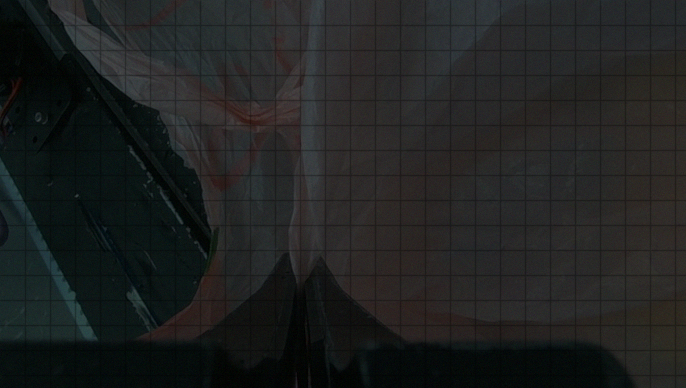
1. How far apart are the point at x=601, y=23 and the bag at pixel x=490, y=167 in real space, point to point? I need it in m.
0.086 meters.
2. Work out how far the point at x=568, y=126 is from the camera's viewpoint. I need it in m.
0.227 meters.
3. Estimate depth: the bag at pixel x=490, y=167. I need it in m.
0.232 meters.
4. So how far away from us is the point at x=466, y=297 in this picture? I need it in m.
0.230 meters.
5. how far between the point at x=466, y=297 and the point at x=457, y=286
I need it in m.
0.007 meters.
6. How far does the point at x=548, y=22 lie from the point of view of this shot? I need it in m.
0.227 meters.
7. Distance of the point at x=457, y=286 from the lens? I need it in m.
0.232 meters.
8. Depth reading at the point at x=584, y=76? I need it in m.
0.231 meters.
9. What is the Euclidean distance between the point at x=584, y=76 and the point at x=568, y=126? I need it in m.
0.027 meters.
